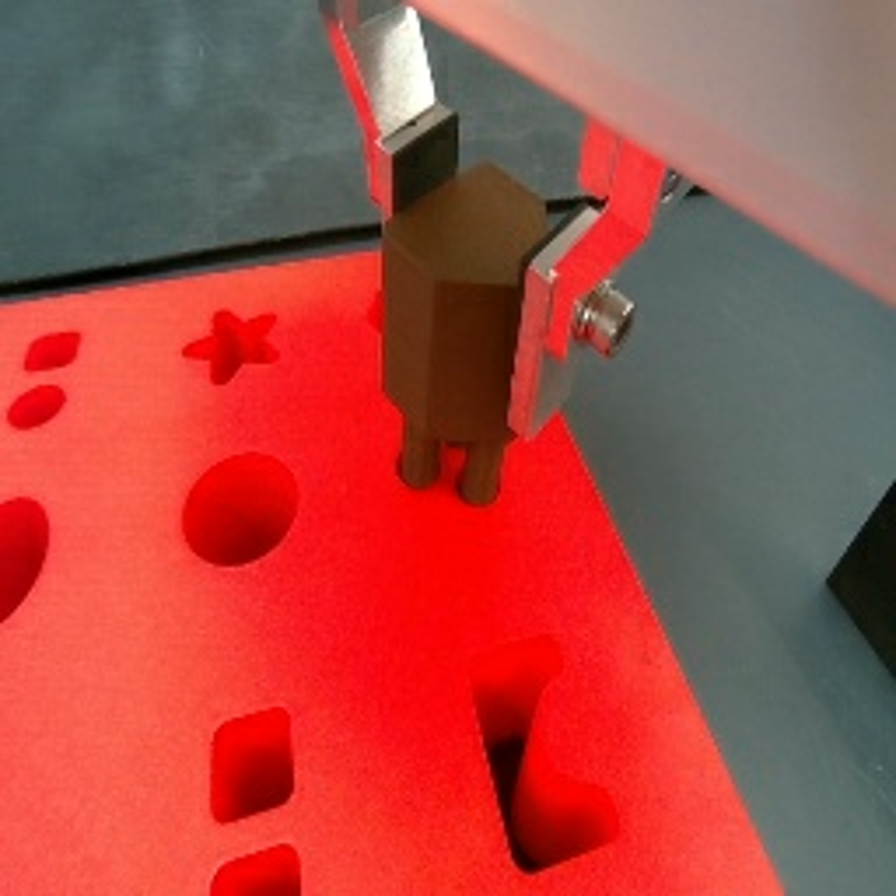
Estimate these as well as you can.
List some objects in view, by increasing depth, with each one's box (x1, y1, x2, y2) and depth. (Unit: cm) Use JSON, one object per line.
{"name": "red foam board", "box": [0, 256, 780, 896], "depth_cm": 14.4}
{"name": "black block", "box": [830, 483, 896, 676], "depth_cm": 20.8}

